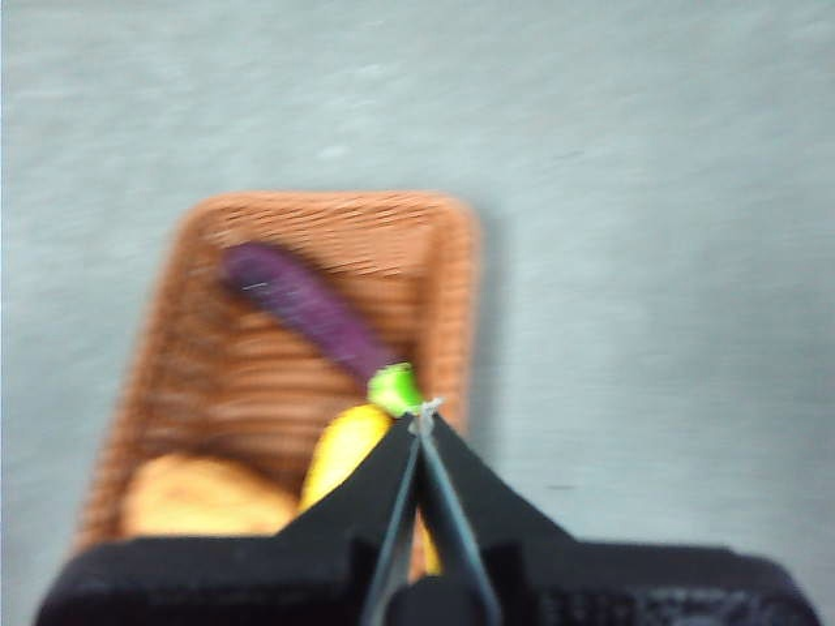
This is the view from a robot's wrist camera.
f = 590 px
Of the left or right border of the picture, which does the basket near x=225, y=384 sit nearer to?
Left

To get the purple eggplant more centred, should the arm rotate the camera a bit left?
Yes

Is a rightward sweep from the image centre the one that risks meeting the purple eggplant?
No

